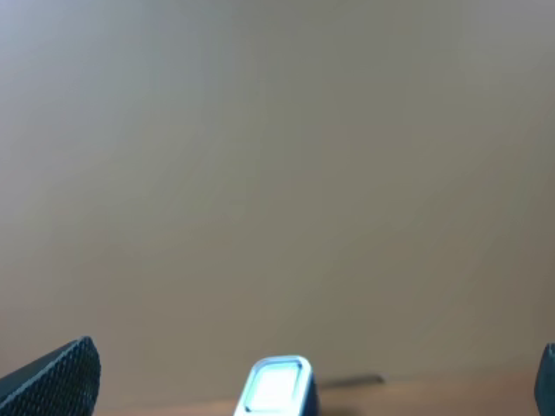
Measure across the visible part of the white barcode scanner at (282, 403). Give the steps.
Actual size ≈ 10.5 cm
Edge pixels: (238, 403), (318, 403)
Size in pixels = 318 − 238 = 80 px
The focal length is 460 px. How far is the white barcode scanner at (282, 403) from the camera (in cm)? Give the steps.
Depth = focal length × actual size / size in pixels = 460 × 10.5 / 80 = 60.4 cm
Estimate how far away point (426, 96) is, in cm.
59.4
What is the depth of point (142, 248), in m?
0.726
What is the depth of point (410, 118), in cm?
60.3
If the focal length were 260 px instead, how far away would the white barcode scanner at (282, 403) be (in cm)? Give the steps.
Depth = focal length × actual size / size in pixels = 260 × 10.5 / 80 = 34.1 cm
